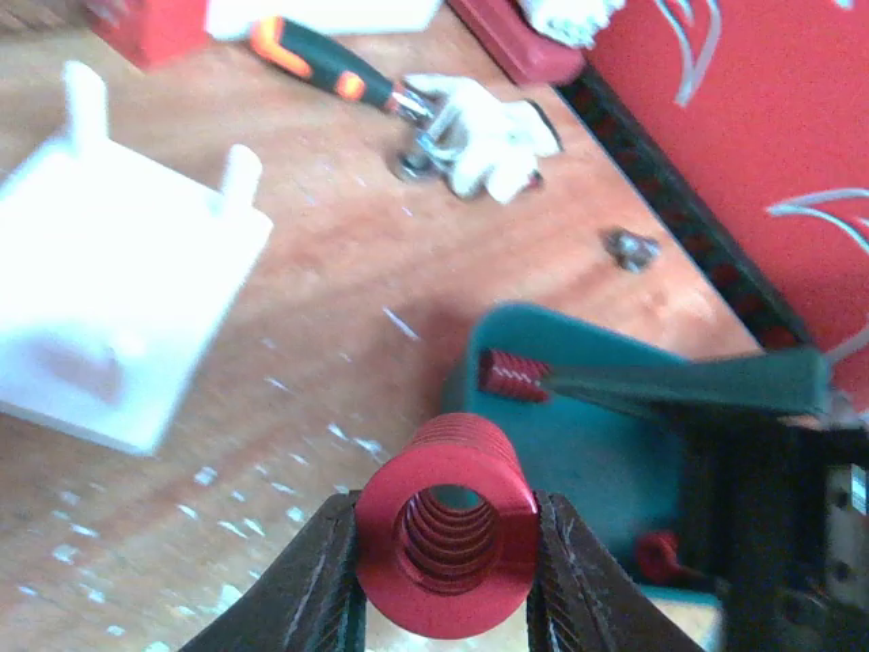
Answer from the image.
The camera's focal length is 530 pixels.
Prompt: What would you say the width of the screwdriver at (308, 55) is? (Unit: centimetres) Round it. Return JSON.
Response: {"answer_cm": 3}

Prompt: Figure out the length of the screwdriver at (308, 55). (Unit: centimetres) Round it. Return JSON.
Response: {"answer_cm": 15}

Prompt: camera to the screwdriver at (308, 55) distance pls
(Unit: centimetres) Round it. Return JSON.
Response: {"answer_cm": 40}

